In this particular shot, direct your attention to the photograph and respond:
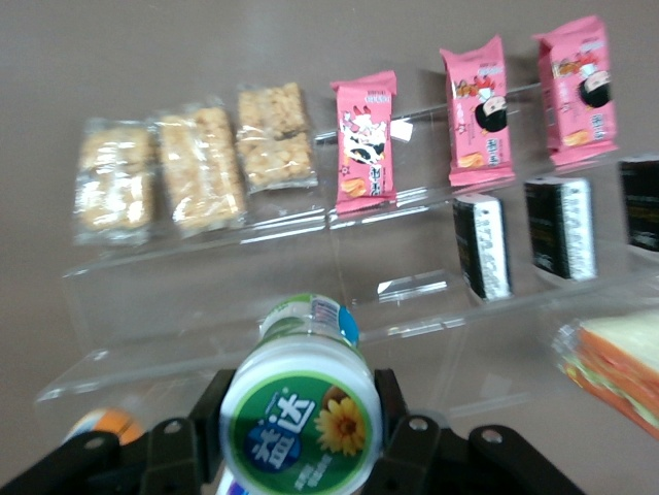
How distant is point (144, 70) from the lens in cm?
39.7

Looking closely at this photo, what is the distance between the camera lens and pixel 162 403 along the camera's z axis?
0.45 m

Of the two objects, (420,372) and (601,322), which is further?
(420,372)

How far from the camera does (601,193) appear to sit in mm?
409

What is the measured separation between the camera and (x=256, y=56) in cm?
39.7

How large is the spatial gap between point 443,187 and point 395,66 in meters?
0.13

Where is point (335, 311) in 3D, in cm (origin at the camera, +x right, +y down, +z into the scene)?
(0.1, 3.1, 19.1)

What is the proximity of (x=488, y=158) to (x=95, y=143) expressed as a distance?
0.36m

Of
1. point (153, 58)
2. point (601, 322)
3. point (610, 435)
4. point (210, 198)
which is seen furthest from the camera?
point (610, 435)

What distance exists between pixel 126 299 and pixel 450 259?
356mm

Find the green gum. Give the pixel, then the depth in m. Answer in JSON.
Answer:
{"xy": [301, 411], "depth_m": 0.123}

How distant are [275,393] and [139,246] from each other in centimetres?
35.5

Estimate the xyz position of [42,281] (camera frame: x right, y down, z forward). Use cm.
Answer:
(-31.7, 3.6, 42.7)

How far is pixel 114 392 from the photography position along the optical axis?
44.8 centimetres

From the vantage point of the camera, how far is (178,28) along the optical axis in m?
0.39

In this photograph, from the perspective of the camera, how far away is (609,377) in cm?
25.9

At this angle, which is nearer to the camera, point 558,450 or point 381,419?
point 381,419

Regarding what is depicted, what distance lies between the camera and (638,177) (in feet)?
1.00
